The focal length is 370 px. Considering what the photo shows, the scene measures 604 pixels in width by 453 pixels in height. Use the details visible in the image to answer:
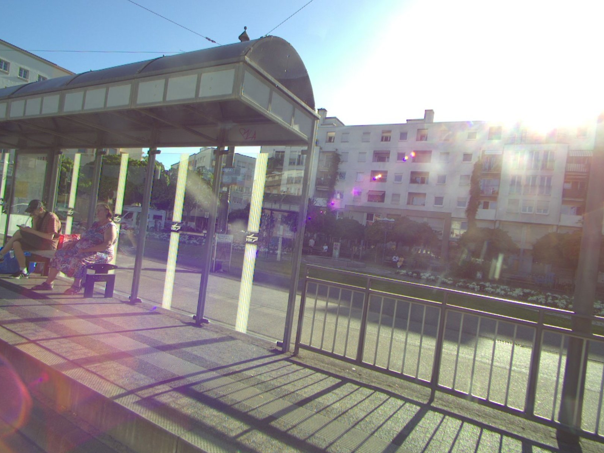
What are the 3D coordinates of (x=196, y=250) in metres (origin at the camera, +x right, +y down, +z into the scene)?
(-5.65, 1.22, 19.68)

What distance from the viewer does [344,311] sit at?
28.0 ft

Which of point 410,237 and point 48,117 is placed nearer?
point 48,117

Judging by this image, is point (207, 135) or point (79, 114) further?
point (207, 135)

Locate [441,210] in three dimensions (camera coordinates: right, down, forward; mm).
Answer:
(18130, -1969, 49901)

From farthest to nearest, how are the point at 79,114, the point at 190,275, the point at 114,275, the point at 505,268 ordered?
1. the point at 505,268
2. the point at 190,275
3. the point at 114,275
4. the point at 79,114

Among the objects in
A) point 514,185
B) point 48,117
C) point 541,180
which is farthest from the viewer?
point 514,185

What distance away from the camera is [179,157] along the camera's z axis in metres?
4.96

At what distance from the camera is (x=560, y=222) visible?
43528mm

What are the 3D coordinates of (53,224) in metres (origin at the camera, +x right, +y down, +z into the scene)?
(-4.02, -0.04, 5.80)

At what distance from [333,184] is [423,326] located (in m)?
49.4

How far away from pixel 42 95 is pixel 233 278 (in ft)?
25.8

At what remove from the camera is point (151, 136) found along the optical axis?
5292mm

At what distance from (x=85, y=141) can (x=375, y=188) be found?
5019 cm

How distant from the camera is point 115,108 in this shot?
12.0 ft

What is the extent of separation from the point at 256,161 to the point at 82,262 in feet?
9.25

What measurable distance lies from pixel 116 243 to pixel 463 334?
23.2 ft

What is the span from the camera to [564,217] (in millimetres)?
43440

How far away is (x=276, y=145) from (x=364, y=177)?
52.0 metres

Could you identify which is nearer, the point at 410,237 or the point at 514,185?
the point at 410,237

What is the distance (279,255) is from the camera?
922 inches

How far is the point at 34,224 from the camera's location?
5.78 meters

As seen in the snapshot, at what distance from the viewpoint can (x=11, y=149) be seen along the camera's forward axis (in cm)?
736
